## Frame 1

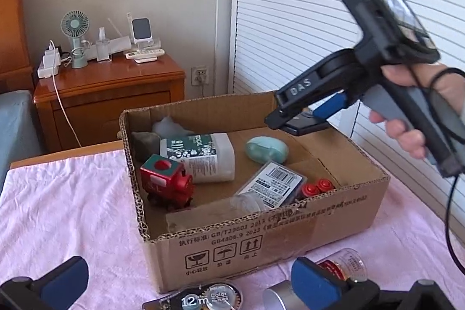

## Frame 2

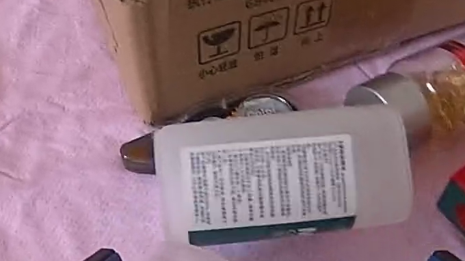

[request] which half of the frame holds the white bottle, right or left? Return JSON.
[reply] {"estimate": "right"}
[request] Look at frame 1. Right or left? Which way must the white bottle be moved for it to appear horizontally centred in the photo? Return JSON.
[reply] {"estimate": "right"}
